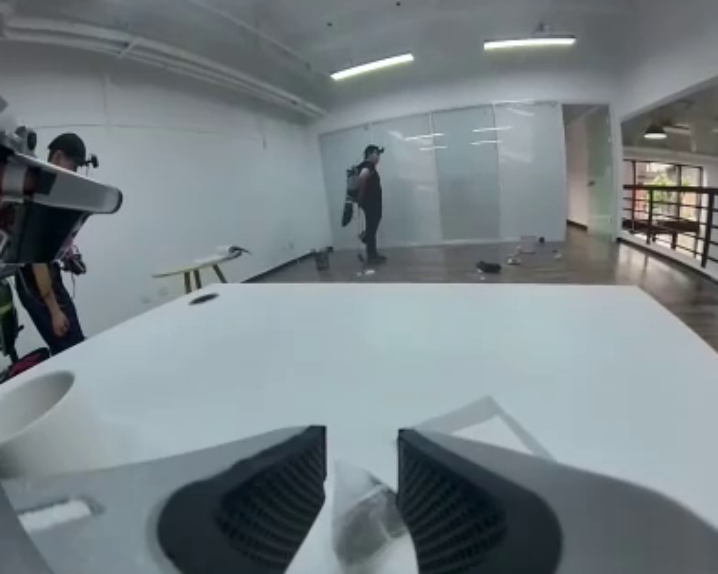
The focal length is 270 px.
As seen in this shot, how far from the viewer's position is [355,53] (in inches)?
147.01

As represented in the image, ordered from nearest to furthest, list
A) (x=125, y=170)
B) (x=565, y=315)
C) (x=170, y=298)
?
(x=565, y=315)
(x=125, y=170)
(x=170, y=298)

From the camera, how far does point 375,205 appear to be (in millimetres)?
3641

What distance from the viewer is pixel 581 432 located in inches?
5.12

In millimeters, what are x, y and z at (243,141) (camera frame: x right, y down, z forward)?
(-1557, -1978, 3422)

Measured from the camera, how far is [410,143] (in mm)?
4305

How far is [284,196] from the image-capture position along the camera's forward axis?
164.81 inches

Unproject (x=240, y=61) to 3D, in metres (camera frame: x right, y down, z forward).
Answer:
(-1.585, -3.024, 3.022)

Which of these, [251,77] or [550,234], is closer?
[251,77]

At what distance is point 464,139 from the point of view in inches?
157.02

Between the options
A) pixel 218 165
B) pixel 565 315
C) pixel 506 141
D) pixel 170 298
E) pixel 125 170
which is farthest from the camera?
pixel 506 141

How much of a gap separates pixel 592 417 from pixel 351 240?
5.130 m

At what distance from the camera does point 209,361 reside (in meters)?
0.286

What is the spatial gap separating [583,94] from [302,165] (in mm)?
4697

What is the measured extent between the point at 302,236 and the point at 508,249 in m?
3.237

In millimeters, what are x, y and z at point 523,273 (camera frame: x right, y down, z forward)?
(1721, -157, 2669)

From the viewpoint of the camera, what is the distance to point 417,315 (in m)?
0.334

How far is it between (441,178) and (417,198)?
510 millimetres

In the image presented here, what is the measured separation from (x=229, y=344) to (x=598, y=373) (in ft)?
1.250

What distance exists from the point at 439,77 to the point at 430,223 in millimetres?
2410

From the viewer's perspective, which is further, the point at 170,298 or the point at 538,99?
the point at 538,99

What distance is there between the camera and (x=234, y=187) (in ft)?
10.934

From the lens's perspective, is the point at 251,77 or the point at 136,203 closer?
the point at 136,203
